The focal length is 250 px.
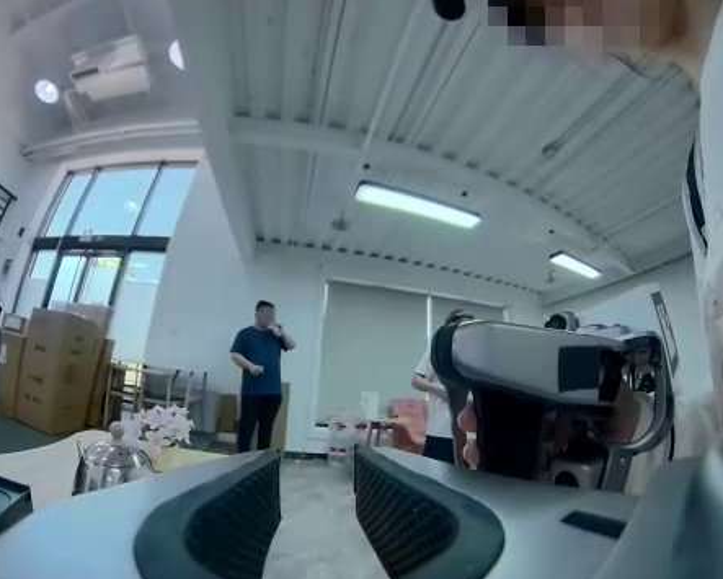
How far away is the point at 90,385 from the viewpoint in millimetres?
1423

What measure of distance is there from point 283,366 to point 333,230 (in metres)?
1.97

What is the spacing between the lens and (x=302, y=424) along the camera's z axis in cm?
293.9

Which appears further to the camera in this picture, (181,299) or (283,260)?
(283,260)

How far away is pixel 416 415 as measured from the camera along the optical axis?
3300 millimetres

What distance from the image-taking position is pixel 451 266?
420.0cm

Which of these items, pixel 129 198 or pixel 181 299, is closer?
pixel 181 299

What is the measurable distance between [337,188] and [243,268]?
1738mm

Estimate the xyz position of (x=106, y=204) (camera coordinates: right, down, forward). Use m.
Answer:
(-4.667, -1.864, 3.133)

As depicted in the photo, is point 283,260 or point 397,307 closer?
point 283,260

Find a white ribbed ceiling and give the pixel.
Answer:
(273, 56)

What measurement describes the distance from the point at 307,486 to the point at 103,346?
270.8 cm

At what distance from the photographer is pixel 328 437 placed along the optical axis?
9.845ft

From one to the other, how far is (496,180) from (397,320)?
2.40 m

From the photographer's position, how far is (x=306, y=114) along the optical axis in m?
1.76

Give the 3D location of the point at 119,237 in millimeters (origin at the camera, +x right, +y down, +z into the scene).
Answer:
(-3958, -1060, 2953)

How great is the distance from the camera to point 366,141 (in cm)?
181.9

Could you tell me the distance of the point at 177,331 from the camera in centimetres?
263.1
